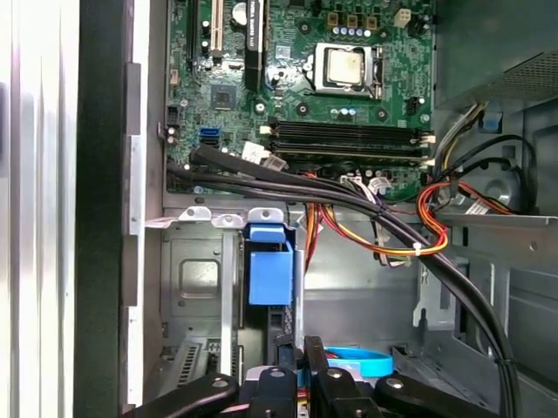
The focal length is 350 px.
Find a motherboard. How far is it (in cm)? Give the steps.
Location: (295, 86)
Endpoints: (166, 100), (431, 100)
Size in the image = 431 − 166 = 265 px
Physical size ≈ 24.5 cm
Depth = focal length × physical size / size in the image = 350 × 24.5 / 265 = 32.4 cm
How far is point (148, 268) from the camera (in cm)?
26.6
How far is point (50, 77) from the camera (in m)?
0.30
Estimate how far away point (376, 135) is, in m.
0.31
